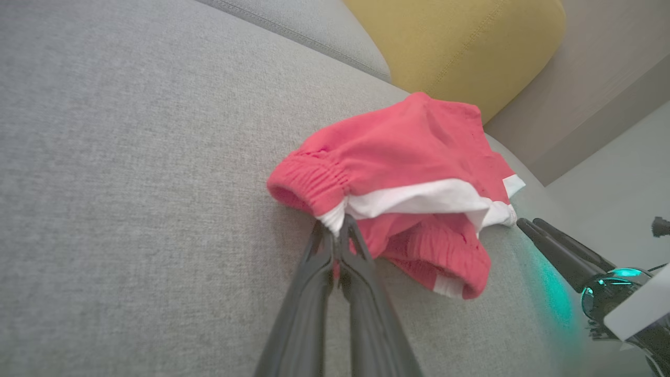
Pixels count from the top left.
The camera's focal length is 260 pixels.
<question>How far does pixel 325,111 lie from the point of view of this shot, in millimeters? Say it as you would aloud.</question>
<answer>two hundred thirty-five millimetres</answer>
<question>what is distance of the grey back cushion near 314,31 to the camera
I need it in millimeters. Say it as you would aloud.</question>
<answer>five hundred twenty-eight millimetres</answer>
<question>What's the 3D distance pixel 214,328 to the yellow cushion near 455,46, in millimeters? Say it as you would aloud.</question>
<answer>seven hundred fifteen millimetres</answer>
<question>I want the one farther from the camera, pixel 407,61 or the yellow cushion near 455,46.</question>
<answer>pixel 407,61</answer>
<question>Please report the distance between the lens and pixel 264,148. I need it in millimeters. Say it as you would aloud.</question>
<answer>one hundred seventy millimetres</answer>
<question>the depth at pixel 214,328, in millimeters? Say it as you would aloud.</question>
<answer>one hundred four millimetres</answer>
<question>What distance separates pixel 97,296 from the camera, in millimeters? Say it as you would aloud.</question>
<answer>ninety millimetres</answer>
<question>Answer this for the image: pixel 76,256 closer to the camera than pixel 491,28?</question>
<answer>yes</answer>
